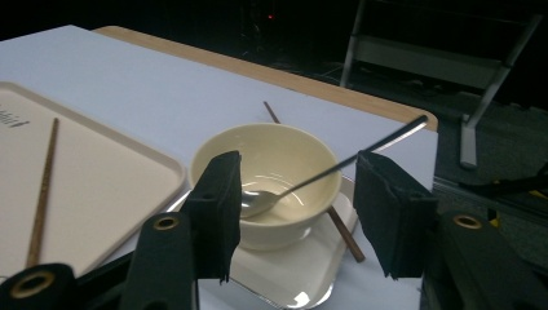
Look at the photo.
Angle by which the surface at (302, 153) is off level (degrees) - 67°
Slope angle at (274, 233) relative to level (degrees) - 81°
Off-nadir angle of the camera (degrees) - 49°
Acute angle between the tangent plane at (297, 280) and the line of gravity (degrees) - 87°
